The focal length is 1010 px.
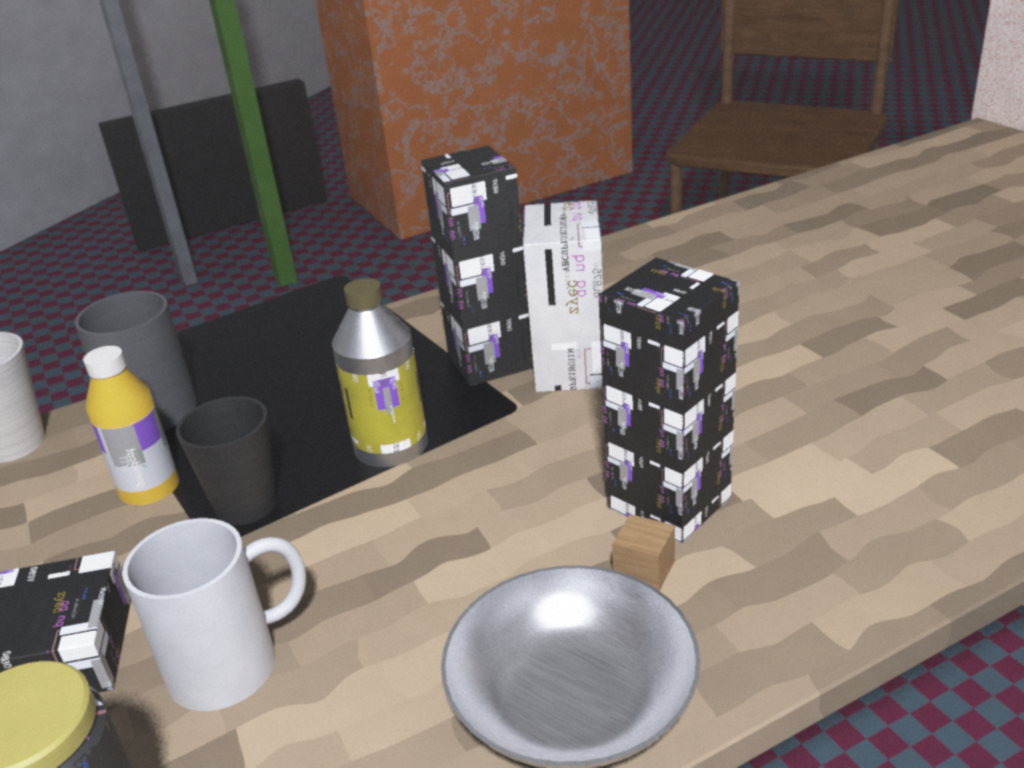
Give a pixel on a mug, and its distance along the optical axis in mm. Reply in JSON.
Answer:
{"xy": [143, 347], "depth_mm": 929}

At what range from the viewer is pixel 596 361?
3.137 ft

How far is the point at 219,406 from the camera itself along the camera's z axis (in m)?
0.849

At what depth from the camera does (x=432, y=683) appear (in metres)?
0.687

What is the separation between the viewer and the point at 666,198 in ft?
10.882

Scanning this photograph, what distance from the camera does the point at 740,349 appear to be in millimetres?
1011

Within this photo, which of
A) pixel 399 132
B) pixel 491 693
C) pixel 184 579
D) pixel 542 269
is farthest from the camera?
pixel 399 132

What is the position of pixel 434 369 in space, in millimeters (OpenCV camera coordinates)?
(-79, -15, 1028)

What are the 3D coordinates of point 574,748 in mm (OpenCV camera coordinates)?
(39, 226, 629)

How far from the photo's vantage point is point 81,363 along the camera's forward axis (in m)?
2.720

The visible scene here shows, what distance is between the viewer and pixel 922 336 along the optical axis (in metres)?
1.003

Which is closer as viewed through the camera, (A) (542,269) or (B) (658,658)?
(B) (658,658)

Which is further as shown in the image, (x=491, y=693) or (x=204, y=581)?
(x=204, y=581)

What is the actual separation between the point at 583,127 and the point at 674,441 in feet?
9.077

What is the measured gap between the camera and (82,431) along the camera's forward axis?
0.987 m

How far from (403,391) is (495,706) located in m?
0.302

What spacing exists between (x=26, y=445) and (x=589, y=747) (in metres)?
0.626

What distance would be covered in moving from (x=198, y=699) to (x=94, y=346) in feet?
1.268
